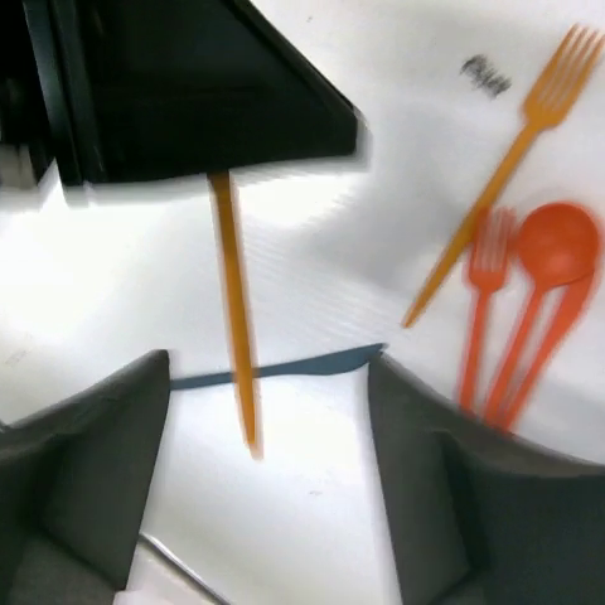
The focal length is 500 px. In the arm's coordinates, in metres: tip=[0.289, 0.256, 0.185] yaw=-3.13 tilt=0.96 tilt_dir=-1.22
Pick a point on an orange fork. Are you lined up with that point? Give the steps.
Orange fork: pixel (514, 153)
Going straight down, the gripper lands at: (396, 333)
Offset right in the picture ≈ 0.066 m
Offset up in the picture ≈ 0.100 m
Picture right, in the arm's axes = (cos(yaw), sin(yaw)) = (cos(-3.13), sin(-3.13)) = (-1.000, -0.012)
Picture up, in the arm's axes = (-sin(yaw), cos(yaw)) = (0.012, -1.000)
Move = offset right × picture right + offset up × picture up = 0.066 × (-1.000, -0.012) + 0.100 × (0.012, -1.000) = (-0.065, -0.101) m
Goal = tip + move = (0.289, 0.256) + (-0.065, -0.101) = (0.224, 0.155) m
Length of the move = √((-0.065)² + (-0.101)²) = 0.120 m
Lined up (within 0.02 m)? 0.120 ≥ 0.02, so no
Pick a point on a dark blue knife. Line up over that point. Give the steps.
Dark blue knife: pixel (293, 367)
Going straight down, the gripper lands at: (396, 333)
Offset right in the picture ≈ -0.068 m
Offset up in the picture ≈ -0.025 m
Picture right, in the arm's axes = (cos(yaw), sin(yaw)) = (cos(-3.13), sin(-3.13)) = (-1.000, -0.012)
Picture up, in the arm's axes = (-sin(yaw), cos(yaw)) = (0.012, -1.000)
Move = offset right × picture right + offset up × picture up = -0.068 × (-1.000, -0.012) + (-0.025) × (0.012, -1.000) = (0.068, 0.026) m
Goal = tip + move = (0.289, 0.256) + (0.068, 0.026) = (0.357, 0.282) m
Length of the move = √(0.068² + 0.026²) = 0.073 m
Lined up before moving (within 0.02 m)? 0.073 ≥ 0.02, so no
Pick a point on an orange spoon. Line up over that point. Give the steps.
Orange spoon: pixel (552, 252)
Going straight down, the gripper lands at: (396, 333)
Offset right in the picture ≈ 0.085 m
Offset up in the picture ≈ 0.045 m
Picture right, in the arm's axes = (cos(yaw), sin(yaw)) = (cos(-3.13), sin(-3.13)) = (-1.000, -0.012)
Picture up, in the arm's axes = (-sin(yaw), cos(yaw)) = (0.012, -1.000)
Move = offset right × picture right + offset up × picture up = 0.085 × (-1.000, -0.012) + 0.045 × (0.012, -1.000) = (-0.084, -0.046) m
Goal = tip + move = (0.289, 0.256) + (-0.084, -0.046) = (0.205, 0.210) m
Length of the move = √((-0.084)² + (-0.046)²) = 0.096 m
Lined up before moving (within 0.02 m)? 0.096 ≥ 0.02, so no
